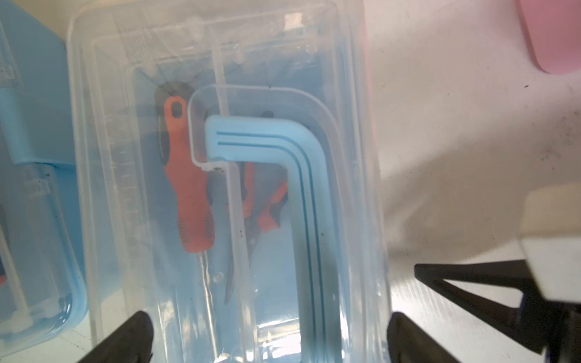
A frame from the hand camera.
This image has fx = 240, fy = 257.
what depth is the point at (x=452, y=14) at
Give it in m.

about 0.248 meters

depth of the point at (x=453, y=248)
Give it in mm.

about 238 millimeters

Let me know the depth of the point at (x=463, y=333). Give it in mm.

about 234 millimeters

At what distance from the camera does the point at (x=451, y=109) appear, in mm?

about 244 millimeters

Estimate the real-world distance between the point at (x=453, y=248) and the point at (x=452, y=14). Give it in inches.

about 8.3 inches

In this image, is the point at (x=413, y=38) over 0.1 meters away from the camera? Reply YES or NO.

YES

